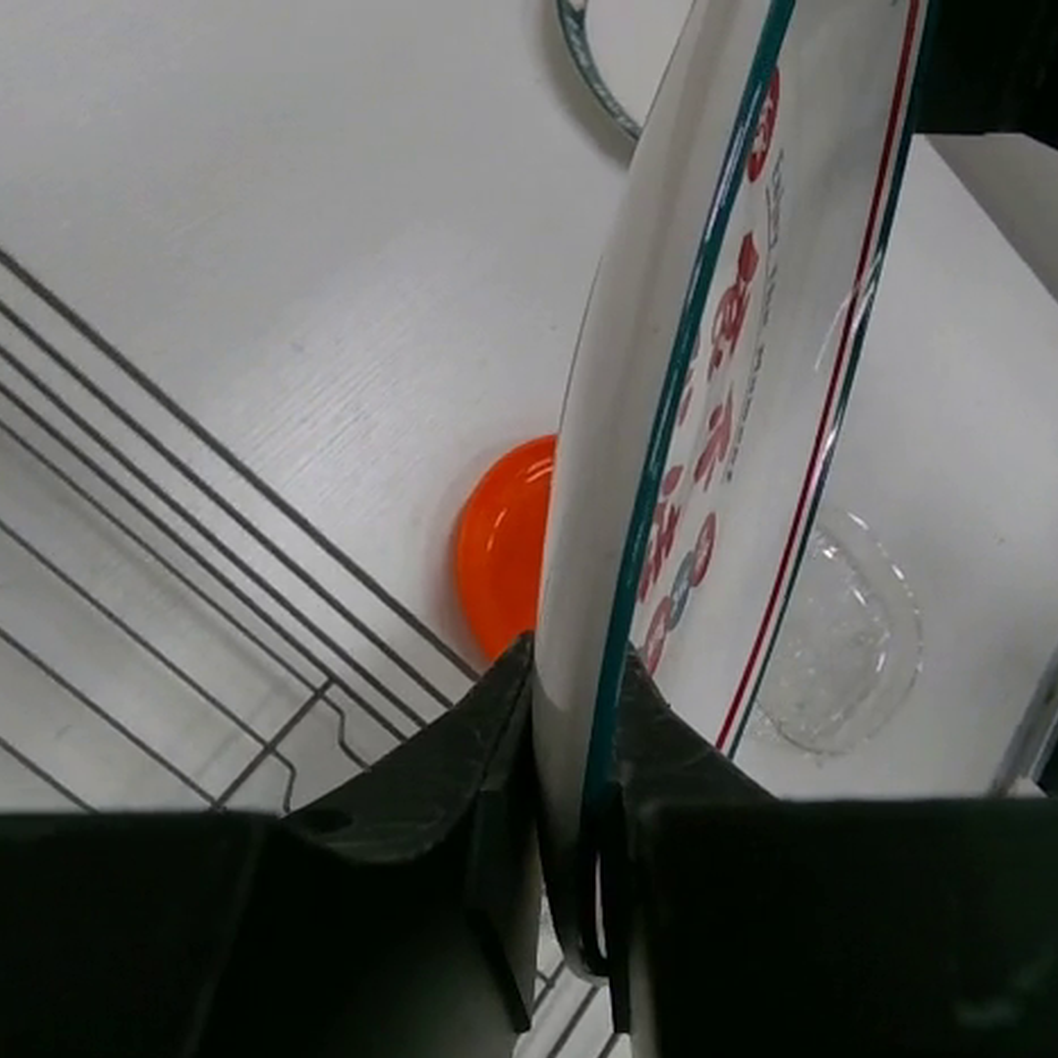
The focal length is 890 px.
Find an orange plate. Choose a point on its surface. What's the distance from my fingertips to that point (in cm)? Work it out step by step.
Where the fingertips would meet: at (569, 653), depth ≈ 14.9 cm
Orange plate: at (504, 515), depth ≈ 46.9 cm
Ahead = object depth - fingertip depth = 46.9 - 14.9 = 32.0 cm
Right of the fingertips ≈ -4.7 cm
Down from the fingertips ≈ -3.8 cm
Straight-line distance = sqrt(ahead^2 + right^2 + down^2) = sqrt(32.0^2 + (-4.7)^2 + (-3.8)^2) = 32.6 cm
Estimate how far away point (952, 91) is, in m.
0.234
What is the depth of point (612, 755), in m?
0.091
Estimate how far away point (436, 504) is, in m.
0.460
